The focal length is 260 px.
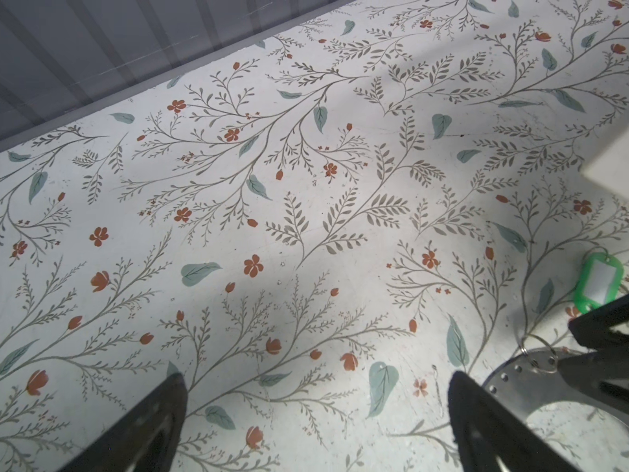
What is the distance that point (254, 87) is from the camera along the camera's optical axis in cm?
29.0

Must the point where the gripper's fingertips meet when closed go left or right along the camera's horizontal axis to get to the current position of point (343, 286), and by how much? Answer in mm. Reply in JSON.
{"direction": "right", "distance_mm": 23}

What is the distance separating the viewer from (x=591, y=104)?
0.846 ft

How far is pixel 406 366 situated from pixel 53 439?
0.25 meters

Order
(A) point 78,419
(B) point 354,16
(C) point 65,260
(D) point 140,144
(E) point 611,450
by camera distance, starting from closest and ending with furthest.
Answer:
(E) point 611,450
(A) point 78,419
(C) point 65,260
(D) point 140,144
(B) point 354,16

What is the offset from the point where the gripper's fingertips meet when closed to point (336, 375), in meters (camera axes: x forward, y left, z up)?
(0.092, -0.016, -0.040)

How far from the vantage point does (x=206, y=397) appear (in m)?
0.18

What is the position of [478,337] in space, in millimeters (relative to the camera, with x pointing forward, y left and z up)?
(189, -118, -68)

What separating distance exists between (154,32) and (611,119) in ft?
1.58

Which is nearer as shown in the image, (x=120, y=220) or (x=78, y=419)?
(x=78, y=419)

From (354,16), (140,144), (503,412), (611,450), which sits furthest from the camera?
(354,16)

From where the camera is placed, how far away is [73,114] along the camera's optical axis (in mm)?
308

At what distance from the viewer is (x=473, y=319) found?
0.19m

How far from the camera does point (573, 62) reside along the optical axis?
0.915ft

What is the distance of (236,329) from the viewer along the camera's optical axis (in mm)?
200

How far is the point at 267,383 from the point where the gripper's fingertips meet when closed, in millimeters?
108

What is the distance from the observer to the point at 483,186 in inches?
9.15

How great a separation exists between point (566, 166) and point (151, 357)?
375 mm

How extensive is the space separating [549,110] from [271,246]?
0.971ft

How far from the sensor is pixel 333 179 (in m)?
0.24

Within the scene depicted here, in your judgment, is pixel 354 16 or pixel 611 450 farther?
pixel 354 16

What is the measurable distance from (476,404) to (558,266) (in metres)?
0.19

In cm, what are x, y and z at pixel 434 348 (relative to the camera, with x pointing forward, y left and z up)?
(18.8, -8.6, -7.5)

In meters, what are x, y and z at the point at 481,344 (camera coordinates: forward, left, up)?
(0.188, -0.119, -0.072)

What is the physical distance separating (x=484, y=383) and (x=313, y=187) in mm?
188

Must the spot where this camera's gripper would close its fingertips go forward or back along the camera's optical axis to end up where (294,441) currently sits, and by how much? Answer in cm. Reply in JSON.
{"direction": "forward", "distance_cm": 7.9}

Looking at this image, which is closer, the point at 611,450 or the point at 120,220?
the point at 611,450
